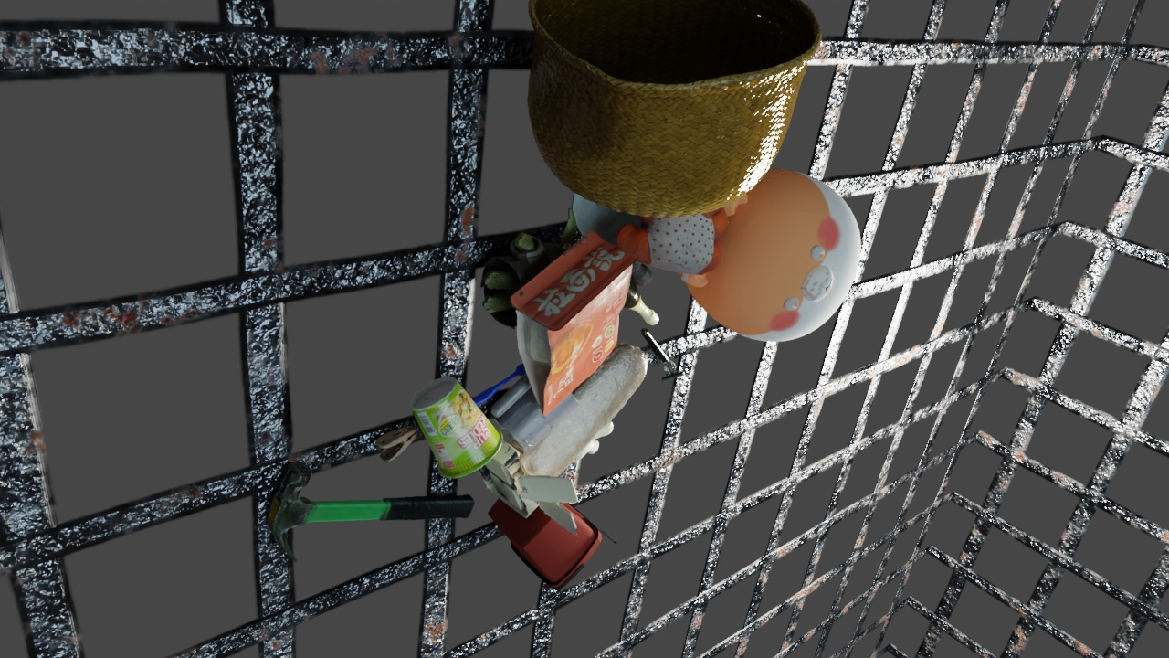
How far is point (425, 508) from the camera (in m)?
1.132
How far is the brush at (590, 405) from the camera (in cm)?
130.1
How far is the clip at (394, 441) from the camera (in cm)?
111.4
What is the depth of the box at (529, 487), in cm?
120.5
